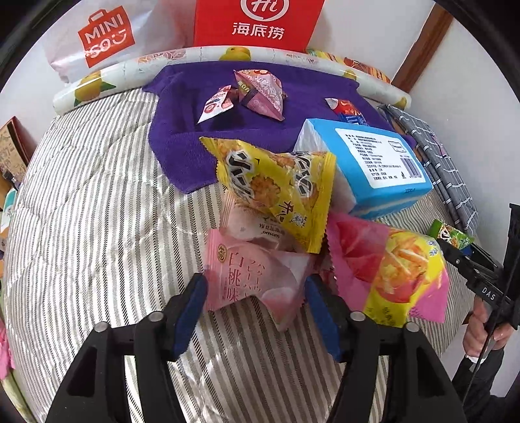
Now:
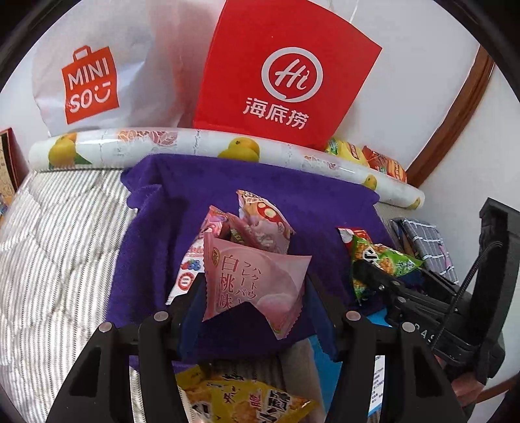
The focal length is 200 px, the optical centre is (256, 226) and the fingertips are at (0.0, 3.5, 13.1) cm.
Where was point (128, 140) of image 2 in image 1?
[147, 61]
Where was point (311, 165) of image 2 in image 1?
[293, 60]
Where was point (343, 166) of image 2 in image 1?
[320, 61]
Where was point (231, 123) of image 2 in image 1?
[224, 42]
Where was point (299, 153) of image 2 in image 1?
[281, 53]
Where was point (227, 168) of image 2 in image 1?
[227, 67]
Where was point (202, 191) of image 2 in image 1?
[211, 82]
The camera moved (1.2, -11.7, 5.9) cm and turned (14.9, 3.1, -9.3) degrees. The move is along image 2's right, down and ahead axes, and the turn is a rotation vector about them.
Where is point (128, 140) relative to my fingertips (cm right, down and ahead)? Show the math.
Same point in image 1: (147, 61)
Lens distortion: too large to triangulate
Depth ≈ 18.4 cm
Right of the camera ≈ -15.1 cm
Down from the camera ≈ -10.1 cm
Offset = (right, down, depth) - fingertips = (-15.1, -10.1, 18.4) - (0.0, 3.5, 13.1) = (-15.1, -13.6, 5.3) cm
Between the fingers? no
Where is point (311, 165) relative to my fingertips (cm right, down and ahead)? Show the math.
Same point in image 1: (293, 60)
Lens distortion: too large to triangulate
Depth ≈ 27.3 cm
Right of the camera ≈ 8.0 cm
Down from the camera ≈ -8.9 cm
Offset = (right, down, depth) - fingertips = (8.0, -8.9, 27.3) - (0.0, 3.5, 13.1) = (8.0, -12.4, 14.2) cm
Between the fingers? no
